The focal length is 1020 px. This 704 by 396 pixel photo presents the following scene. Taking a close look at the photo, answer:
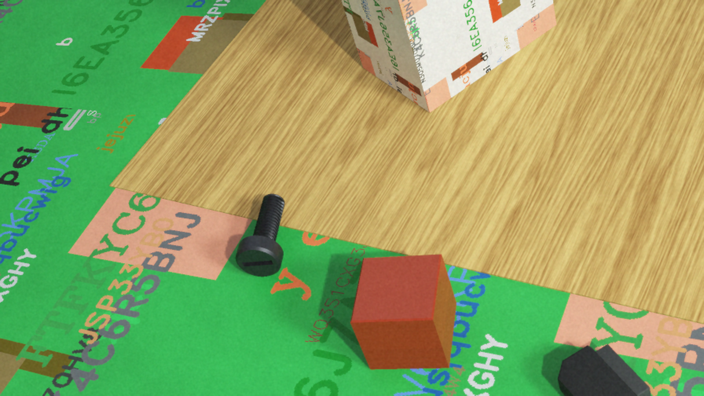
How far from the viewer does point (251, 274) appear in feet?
1.663

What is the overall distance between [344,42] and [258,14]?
8.0 cm

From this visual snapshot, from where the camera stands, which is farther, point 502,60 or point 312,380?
point 502,60

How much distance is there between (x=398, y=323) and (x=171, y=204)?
194mm

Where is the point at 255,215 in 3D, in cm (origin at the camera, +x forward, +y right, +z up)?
(54.2, -5.1, -0.9)

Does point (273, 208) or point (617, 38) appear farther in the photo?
point (617, 38)

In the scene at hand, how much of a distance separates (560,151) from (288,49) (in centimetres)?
20.5

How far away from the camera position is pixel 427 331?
42.4 cm

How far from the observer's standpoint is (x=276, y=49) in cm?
64.5

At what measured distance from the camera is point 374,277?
17.38 inches

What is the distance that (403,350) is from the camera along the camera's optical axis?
43.7 centimetres

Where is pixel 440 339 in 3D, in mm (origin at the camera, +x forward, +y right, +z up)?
(428, 37, -59)

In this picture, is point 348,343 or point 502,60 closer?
point 348,343

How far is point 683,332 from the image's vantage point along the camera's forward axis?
423 mm

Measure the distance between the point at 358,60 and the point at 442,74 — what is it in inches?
3.04

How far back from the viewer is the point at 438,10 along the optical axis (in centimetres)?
52.9

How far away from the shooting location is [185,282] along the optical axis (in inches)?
20.53
